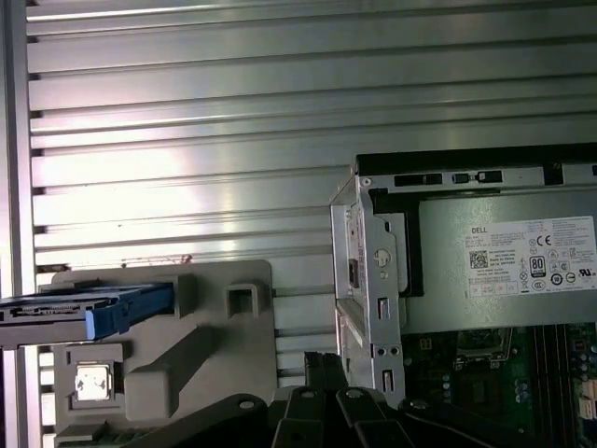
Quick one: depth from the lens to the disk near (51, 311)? Depth: 21.4 cm.
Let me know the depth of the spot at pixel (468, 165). Looks like 20.3 cm.
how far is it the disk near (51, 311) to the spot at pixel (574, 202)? Best guess: 31.2 cm.
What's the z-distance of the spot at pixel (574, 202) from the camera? Roughly 21.2 cm.
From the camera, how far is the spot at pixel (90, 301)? The camera is 22.6 cm from the spot at pixel (90, 301).
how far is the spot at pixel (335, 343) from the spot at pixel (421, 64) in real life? Roughly 29.7 cm in a straight line.
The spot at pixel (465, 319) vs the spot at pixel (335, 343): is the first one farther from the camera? no
